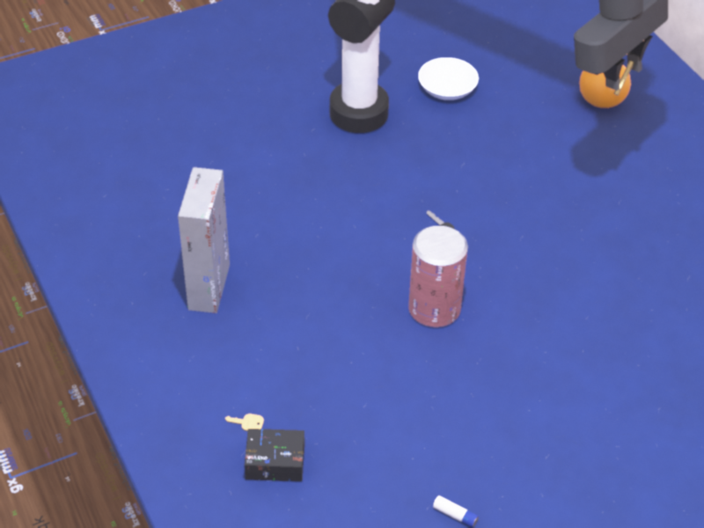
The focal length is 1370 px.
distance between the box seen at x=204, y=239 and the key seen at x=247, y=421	0.22 metres
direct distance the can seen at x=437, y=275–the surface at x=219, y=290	0.28 metres
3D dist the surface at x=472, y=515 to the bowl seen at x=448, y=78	0.77 metres
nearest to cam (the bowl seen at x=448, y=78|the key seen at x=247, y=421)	the key
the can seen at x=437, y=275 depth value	1.64 metres
